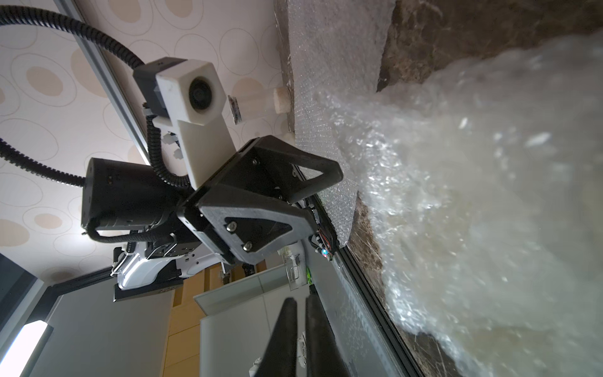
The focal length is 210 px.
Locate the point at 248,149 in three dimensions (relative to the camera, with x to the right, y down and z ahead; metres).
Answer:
(-0.046, -0.032, 0.188)

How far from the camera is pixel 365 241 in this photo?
336mm

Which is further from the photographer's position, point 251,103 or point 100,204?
point 251,103

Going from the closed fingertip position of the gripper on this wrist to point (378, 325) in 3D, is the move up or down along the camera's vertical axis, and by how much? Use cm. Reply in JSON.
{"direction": "down", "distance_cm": 17.1}

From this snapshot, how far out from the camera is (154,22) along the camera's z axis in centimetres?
48.9

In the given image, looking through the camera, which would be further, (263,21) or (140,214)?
(263,21)

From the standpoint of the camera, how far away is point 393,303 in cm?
12.9

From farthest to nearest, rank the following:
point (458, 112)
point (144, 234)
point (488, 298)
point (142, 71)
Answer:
point (144, 234)
point (142, 71)
point (488, 298)
point (458, 112)

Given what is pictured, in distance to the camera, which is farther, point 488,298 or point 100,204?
point 100,204

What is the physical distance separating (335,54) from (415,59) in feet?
0.431

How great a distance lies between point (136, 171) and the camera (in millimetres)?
192

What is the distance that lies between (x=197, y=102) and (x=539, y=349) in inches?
7.79

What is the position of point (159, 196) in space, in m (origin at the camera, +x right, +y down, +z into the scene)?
(-0.133, 0.008, 0.199)

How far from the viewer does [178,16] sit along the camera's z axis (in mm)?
500

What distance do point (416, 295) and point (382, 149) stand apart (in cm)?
7.8

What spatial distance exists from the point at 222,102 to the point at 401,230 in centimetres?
14.5

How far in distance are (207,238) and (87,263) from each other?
88.3 cm

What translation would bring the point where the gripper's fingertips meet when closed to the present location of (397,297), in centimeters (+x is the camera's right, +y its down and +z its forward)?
(5.8, 1.0, 3.1)

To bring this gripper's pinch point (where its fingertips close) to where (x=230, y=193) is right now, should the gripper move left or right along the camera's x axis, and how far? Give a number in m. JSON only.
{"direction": "left", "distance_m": 0.049}

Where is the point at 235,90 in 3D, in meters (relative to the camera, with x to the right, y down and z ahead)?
(-0.191, -0.266, 0.620)

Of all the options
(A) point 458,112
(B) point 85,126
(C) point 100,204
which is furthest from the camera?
(B) point 85,126

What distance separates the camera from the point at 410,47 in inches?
6.64

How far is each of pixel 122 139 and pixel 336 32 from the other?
24.39 inches

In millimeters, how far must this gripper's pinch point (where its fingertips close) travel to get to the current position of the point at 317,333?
25

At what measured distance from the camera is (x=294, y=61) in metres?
0.416

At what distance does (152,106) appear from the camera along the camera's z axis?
147 millimetres

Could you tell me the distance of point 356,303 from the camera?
1.435 ft
